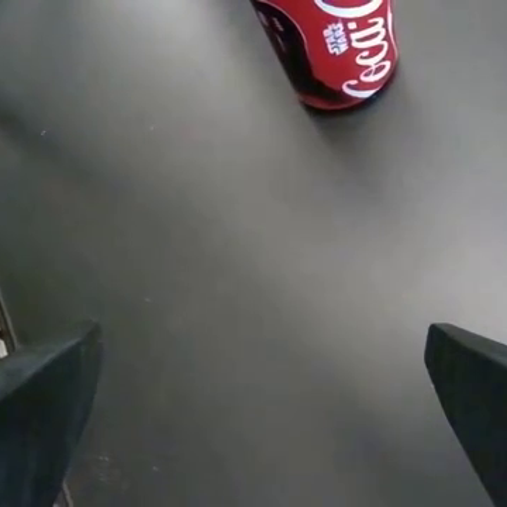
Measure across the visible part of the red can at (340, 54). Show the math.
Real size ≈ 6.9 cm
Opposite edges: (278, 54), (397, 54)
Size in the image = 397 - 278 = 119 px
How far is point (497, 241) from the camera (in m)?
0.222
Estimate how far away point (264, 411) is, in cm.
24.8
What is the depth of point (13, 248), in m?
0.370
